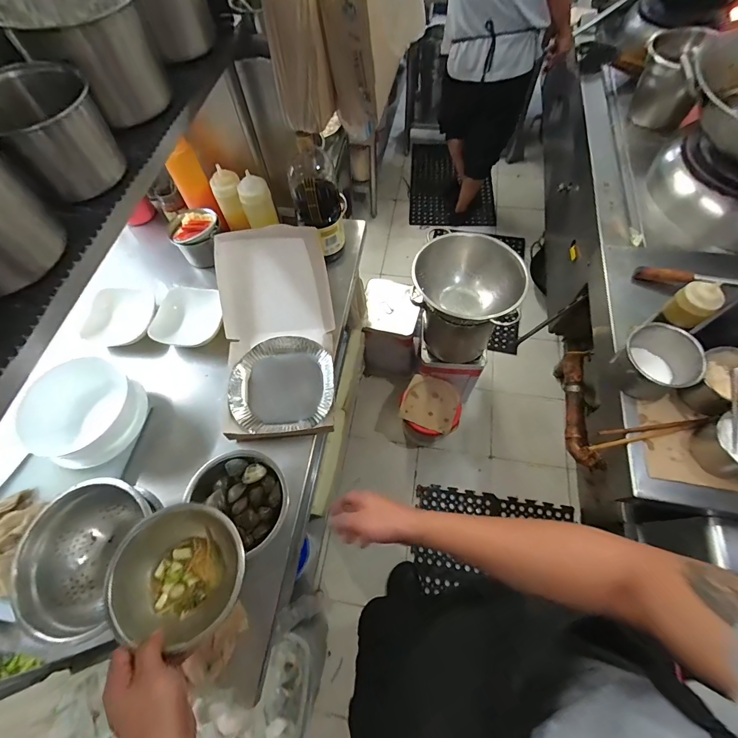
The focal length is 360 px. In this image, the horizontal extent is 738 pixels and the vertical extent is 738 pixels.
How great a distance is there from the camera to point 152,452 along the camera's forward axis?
714 mm

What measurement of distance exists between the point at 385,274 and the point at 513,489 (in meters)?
1.201

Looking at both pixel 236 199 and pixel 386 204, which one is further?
pixel 386 204

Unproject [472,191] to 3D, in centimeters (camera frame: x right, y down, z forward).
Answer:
(52.7, -90.6, 184.0)

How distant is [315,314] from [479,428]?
39.50 inches

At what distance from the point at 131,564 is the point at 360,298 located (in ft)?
2.713

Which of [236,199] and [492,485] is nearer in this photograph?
[236,199]

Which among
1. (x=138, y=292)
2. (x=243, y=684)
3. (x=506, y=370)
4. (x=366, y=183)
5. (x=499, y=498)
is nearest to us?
(x=243, y=684)

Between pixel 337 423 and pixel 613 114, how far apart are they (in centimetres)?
139.3

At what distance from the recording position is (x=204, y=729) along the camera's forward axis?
807 mm

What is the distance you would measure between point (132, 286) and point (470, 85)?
56.40 inches

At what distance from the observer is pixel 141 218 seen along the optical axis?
3.135 ft

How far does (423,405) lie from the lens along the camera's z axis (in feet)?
4.332

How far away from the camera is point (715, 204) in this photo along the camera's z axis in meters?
0.952

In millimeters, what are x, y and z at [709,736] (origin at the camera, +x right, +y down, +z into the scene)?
(187, 202, 198)

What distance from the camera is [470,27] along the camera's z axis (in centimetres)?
123.8

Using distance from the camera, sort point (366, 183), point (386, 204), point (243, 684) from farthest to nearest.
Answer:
point (386, 204) → point (366, 183) → point (243, 684)

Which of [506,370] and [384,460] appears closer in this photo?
[384,460]

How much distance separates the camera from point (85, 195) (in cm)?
40.9

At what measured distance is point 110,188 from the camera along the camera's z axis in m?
0.409

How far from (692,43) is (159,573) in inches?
71.45

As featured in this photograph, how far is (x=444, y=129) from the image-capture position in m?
1.680

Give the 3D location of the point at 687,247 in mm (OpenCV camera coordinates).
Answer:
(890, -341, 1007)
